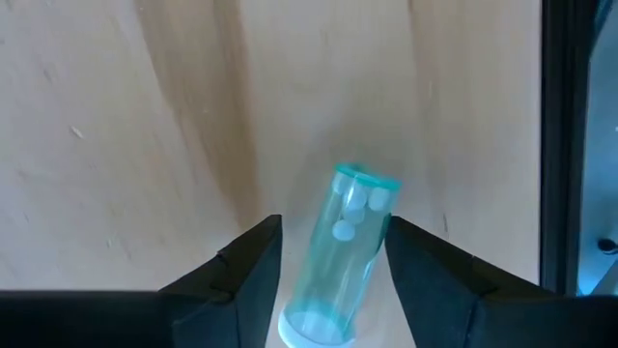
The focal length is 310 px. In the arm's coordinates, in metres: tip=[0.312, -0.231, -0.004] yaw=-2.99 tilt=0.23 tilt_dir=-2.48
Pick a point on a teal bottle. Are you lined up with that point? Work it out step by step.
Teal bottle: pixel (343, 256)
Going straight down, the gripper lands at: (339, 231)
Error right in the picture ≈ -0.002 m
Error up in the picture ≈ -0.004 m
Picture right, in the arm's axes = (cos(yaw), sin(yaw)) = (cos(-2.99), sin(-2.99)) = (-0.989, -0.151)
Picture up, in the arm's axes = (-sin(yaw), cos(yaw)) = (0.151, -0.989)
Move = error right * picture right + error up * picture up = -0.002 * (-0.989, -0.151) + (-0.004) * (0.151, -0.989) = (0.001, 0.004) m
Goal = tip + move = (0.312, -0.231) + (0.001, 0.004) = (0.313, -0.227) m
Distance to move = sqrt(0.001^2 + 0.004^2) = 0.004 m
Lined up (within 0.02 m)? 0.004 < 0.02, so yes
